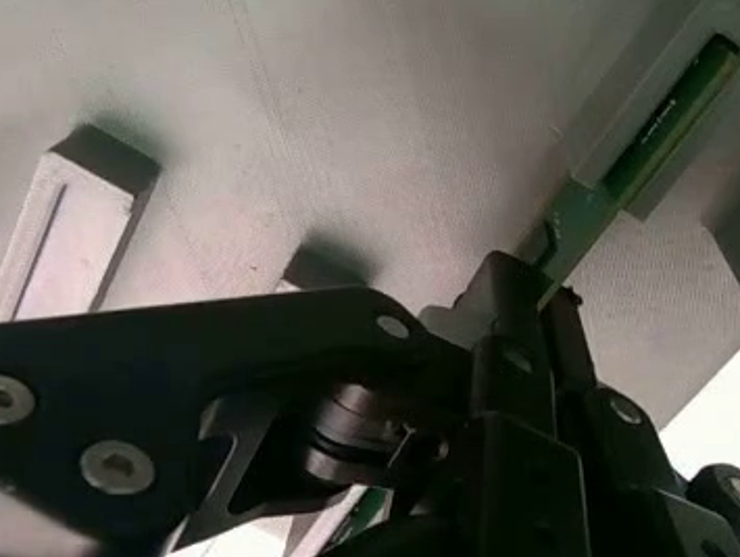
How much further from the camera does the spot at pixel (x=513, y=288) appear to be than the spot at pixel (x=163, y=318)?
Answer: approximately 0.046 meters
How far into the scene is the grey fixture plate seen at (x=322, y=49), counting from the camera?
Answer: approximately 0.153 meters
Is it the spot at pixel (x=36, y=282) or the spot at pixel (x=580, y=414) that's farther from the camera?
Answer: the spot at pixel (x=36, y=282)
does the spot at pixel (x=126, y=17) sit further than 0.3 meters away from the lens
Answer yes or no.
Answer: no
